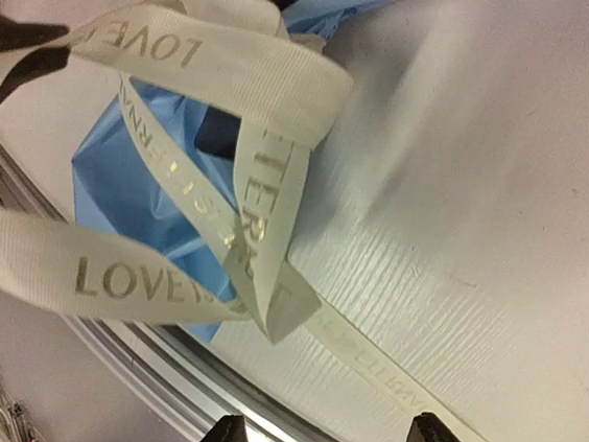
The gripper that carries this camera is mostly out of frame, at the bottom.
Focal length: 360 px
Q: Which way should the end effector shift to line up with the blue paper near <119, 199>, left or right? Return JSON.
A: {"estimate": "left"}
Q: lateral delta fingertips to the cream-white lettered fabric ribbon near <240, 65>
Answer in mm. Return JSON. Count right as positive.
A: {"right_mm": -24}
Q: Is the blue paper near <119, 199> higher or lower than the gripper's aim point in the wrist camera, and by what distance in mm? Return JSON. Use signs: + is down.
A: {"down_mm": -38}
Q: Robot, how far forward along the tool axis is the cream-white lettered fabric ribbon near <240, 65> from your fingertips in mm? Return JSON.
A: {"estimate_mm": 34}
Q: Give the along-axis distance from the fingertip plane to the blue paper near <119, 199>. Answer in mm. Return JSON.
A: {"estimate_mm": 101}
